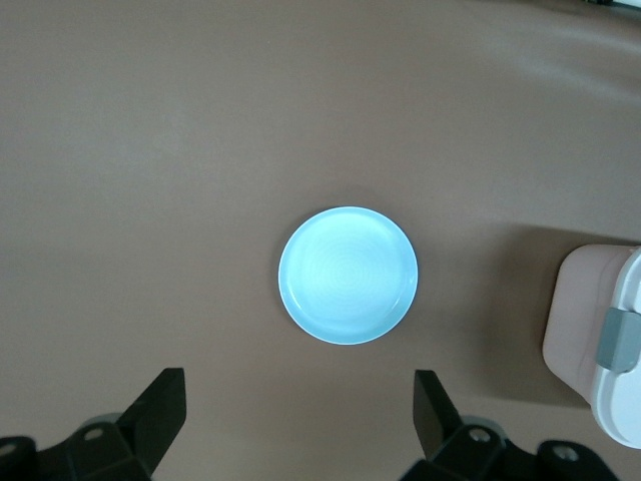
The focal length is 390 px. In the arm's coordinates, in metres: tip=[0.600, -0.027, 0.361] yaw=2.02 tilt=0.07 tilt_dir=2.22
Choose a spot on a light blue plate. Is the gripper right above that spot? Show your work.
Light blue plate: pixel (348, 271)
Where the gripper would land: (297, 271)
Offset right in the image ≈ 0.068 m
Offset up in the image ≈ -0.001 m
Image right, in the arm's axes = (cos(yaw), sin(yaw)) = (cos(2.02), sin(2.02)) = (-0.434, 0.901)
Image up, in the arm's axes = (-sin(yaw), cos(yaw)) = (-0.901, -0.434)
Move = offset right * image right + offset up * image up = 0.068 * (-0.434, 0.901) + (-0.001) * (-0.901, -0.434) = (-0.029, 0.062) m
Goal = tip + move = (0.600, -0.027) + (-0.029, 0.062) = (0.571, 0.035) m
Length of the move = sqrt((-0.029)^2 + 0.062^2) = 0.068 m
Lined up (within 0.02 m)? 0.068 >= 0.02, so no
